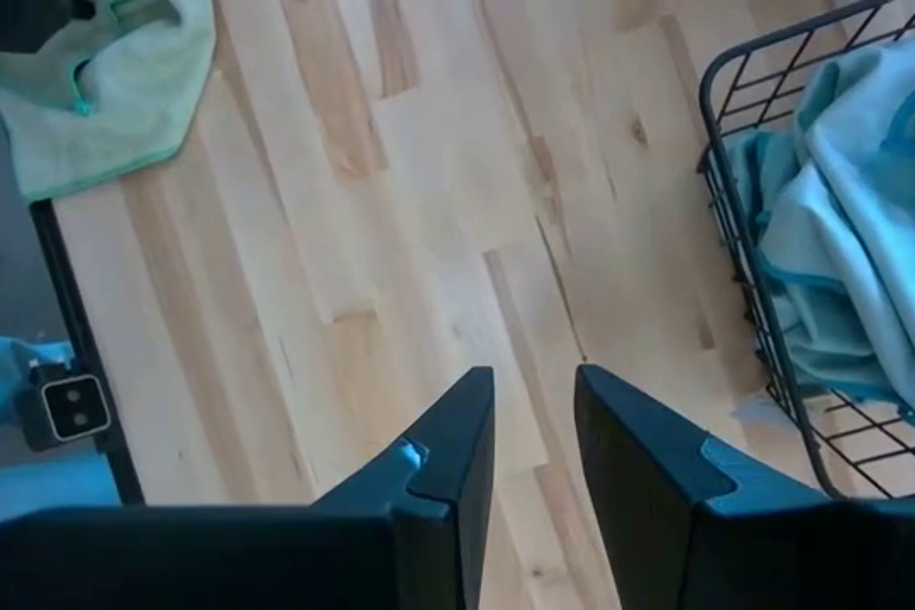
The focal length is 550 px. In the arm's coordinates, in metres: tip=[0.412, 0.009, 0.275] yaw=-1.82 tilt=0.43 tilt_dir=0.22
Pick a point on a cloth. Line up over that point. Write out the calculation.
Cloth: at (888, 192)
Spot straight below the gripper: (592, 339)
Offset right in the picture ~ 0.144 m
Offset up in the picture ~ 0.076 m
Picture right, in the arm's axes = (cos(yaw), sin(yaw)) = (cos(-1.82), sin(-1.82)) = (-0.247, -0.969)
Picture up, in the arm's axes = (-sin(yaw), cos(yaw)) = (0.969, -0.247)
Move = offset right * picture right + offset up * picture up = 0.144 * (-0.247, -0.969) + 0.076 * (0.969, -0.247) = (0.038, -0.158) m
Goal = tip + move = (0.412, 0.009) + (0.038, -0.158) = (0.450, -0.149) m
Distance to move = sqrt(0.038**2 + (-0.158)**2) = 0.163 m
Lined up already (within 0.02 m)? 0.163 >= 0.02, so no
